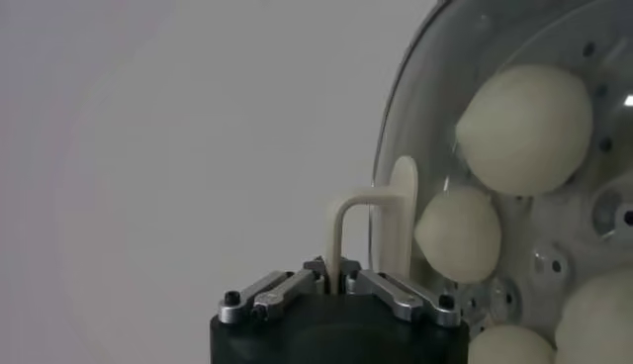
How wide is the baozi, so I know how far to open the claw? Answer in centimetres. Round it. Don't use digits.
Answer:
seven centimetres
What's the distance to the baozi from the camera position? Answer in centimetres. Round it. Don't use digits.
Answer:
eighteen centimetres
